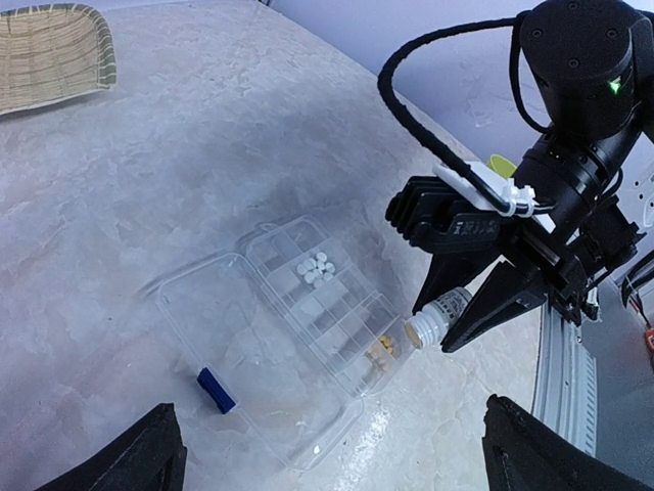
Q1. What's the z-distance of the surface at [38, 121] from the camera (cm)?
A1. 22.1 centimeters.

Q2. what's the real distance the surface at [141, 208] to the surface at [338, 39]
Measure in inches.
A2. 24.3 inches.

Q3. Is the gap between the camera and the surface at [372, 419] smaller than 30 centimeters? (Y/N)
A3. Y.

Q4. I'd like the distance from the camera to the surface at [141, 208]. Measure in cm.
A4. 22.8 centimeters.

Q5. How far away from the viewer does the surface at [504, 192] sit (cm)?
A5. 14.6 centimeters.

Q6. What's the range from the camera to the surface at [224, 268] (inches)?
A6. 9.1 inches.

